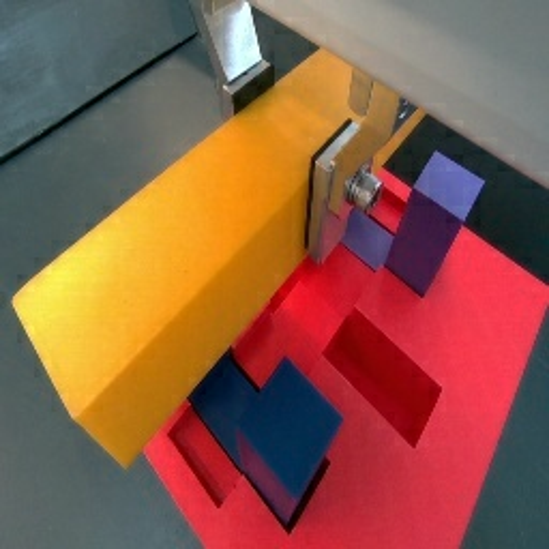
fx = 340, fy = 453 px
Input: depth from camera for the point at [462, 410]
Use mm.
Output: 186
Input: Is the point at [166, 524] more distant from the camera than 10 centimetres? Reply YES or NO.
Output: YES
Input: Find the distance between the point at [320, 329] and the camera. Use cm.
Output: 21.9
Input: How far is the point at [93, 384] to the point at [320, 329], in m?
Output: 0.160
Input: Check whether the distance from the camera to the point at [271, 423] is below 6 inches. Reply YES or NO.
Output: YES
